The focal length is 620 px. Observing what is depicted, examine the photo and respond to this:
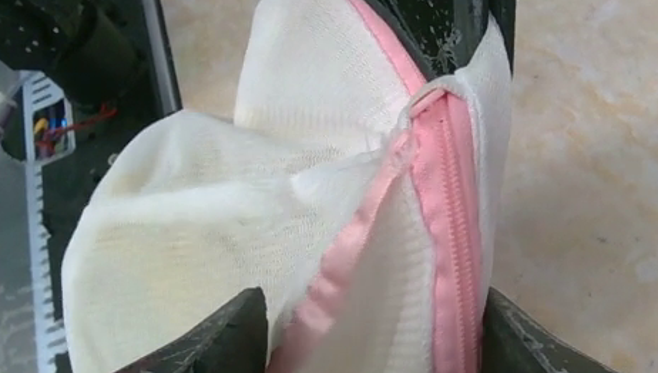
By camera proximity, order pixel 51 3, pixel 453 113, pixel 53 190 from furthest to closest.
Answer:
pixel 53 190 > pixel 51 3 > pixel 453 113

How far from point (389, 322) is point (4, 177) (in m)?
0.458

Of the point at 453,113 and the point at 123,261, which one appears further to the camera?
the point at 123,261

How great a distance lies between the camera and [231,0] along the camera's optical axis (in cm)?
52.4

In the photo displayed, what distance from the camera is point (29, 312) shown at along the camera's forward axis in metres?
0.439

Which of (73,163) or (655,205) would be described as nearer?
(655,205)

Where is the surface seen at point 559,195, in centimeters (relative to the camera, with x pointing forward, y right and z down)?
(36.5, 14.1, 0.6)

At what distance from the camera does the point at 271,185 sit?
177mm

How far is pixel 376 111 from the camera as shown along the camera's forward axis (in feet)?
0.536

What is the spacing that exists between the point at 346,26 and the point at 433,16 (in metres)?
0.032

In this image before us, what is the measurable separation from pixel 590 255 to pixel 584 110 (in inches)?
3.89

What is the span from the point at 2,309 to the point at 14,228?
6.3 centimetres

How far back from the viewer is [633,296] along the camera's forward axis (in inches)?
12.81

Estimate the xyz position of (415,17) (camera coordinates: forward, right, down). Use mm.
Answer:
(147, 21, -40)

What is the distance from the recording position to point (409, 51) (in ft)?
0.498

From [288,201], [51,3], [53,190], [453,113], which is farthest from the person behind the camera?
[53,190]

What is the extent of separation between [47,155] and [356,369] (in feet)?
1.424

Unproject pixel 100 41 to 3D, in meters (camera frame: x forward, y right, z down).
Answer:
(0.459, -0.161, -0.102)

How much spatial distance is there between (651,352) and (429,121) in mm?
263

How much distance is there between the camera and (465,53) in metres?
0.138

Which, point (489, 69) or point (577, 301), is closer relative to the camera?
point (489, 69)

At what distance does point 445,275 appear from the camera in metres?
0.125

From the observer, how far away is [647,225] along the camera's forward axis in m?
0.340
